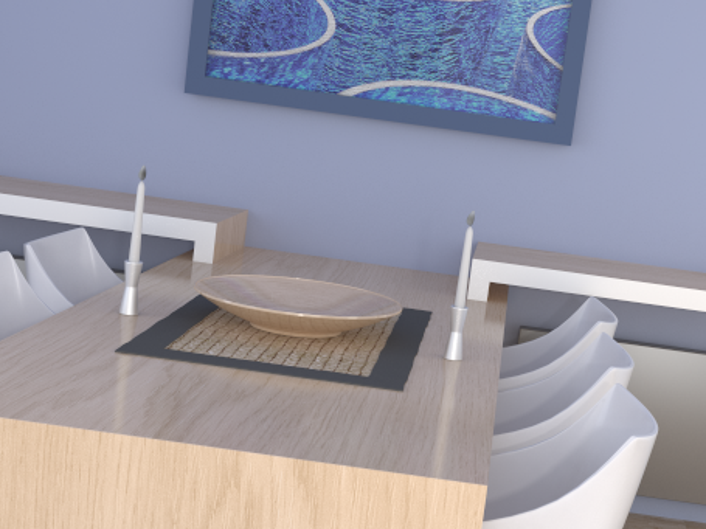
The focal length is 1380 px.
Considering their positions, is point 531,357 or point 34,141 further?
point 34,141

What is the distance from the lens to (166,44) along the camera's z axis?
4554 millimetres

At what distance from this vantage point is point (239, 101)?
179 inches

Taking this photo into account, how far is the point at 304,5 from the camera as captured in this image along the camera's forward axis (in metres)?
4.41

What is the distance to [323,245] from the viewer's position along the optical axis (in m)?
4.57

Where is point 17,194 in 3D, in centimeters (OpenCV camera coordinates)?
(-99, -21, 423)

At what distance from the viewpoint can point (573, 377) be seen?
3.37 metres

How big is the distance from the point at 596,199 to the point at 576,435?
1.78 meters

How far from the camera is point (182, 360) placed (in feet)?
9.32

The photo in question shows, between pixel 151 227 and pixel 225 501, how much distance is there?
200 centimetres

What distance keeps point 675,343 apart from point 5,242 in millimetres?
2250

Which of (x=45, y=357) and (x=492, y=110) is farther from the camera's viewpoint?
(x=492, y=110)

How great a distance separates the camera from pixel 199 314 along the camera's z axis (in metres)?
3.34

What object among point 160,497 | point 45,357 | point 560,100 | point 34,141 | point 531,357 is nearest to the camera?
point 160,497

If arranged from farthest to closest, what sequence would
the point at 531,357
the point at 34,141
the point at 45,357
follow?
the point at 34,141
the point at 531,357
the point at 45,357

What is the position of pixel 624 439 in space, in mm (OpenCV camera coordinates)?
(535, 346, 2673)

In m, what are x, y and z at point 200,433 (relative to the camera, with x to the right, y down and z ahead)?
(-0.25, 0.28, 2.33)

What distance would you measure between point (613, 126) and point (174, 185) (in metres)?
1.45

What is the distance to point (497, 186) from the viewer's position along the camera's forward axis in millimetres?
4476

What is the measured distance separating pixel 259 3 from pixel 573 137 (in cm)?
109

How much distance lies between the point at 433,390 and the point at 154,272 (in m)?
1.28

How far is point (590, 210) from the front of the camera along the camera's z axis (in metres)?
4.45

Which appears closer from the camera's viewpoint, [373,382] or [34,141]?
[373,382]
